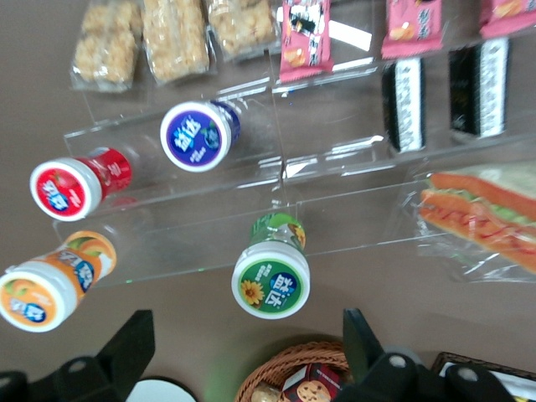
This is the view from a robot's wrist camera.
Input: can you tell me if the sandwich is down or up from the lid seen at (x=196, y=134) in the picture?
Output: Down
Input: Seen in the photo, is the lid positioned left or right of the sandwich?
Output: Left
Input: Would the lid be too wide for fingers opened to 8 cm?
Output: No
